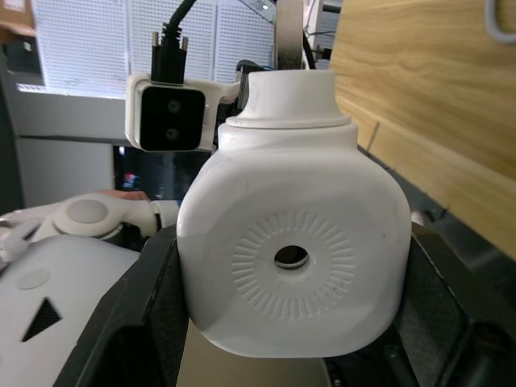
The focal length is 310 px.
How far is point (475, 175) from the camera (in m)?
0.291
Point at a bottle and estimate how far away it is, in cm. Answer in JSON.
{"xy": [294, 225], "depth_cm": 7.4}
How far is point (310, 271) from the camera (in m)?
0.079
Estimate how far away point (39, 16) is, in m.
1.129
